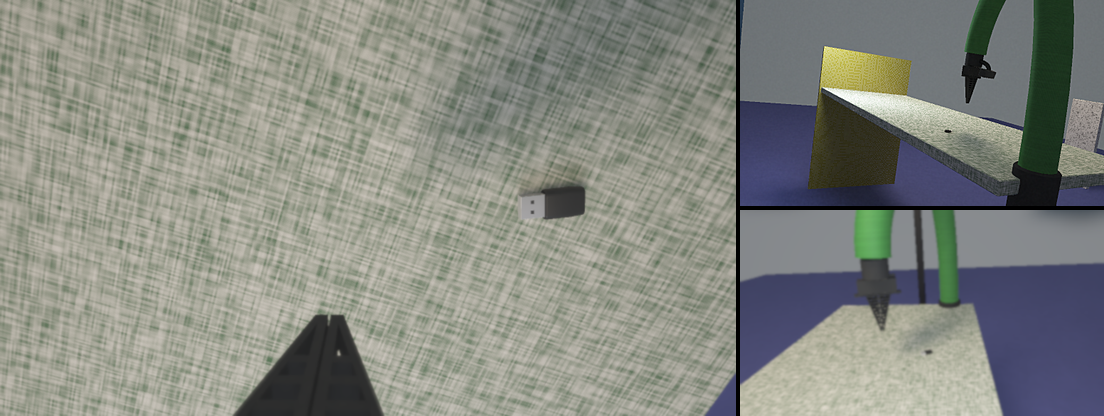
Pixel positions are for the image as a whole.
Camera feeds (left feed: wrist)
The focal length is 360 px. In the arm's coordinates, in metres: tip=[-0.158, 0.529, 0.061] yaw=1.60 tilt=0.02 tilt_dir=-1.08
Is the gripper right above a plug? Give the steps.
Plug: at (552, 203)
Going straight down, the gripper lands at: (349, 228)
Gap right in the picture ≈ 0.103 m
Gap up in the picture ≈ 0.017 m
Picture right, in the arm's axes = (cos(yaw), sin(yaw)) = (cos(1.60), sin(1.60)) = (-0.029, 1.000)
Picture up, in the arm's axes = (-sin(yaw), cos(yaw)) = (-1.000, -0.029)
Move = gap right · picture right + gap up · picture up = 0.103 · (-0.029, 1.000) + 0.017 · (-1.000, -0.029) = (-0.020, 0.103) m
New position = tip + move = (-0.158, 0.529) + (-0.020, 0.103) = (-0.178, 0.632) m
Distance to move = √((-0.020)² + 0.103²) = 0.105 m
Lined up (within 0.02 m)? 0.105 ≥ 0.02, so no
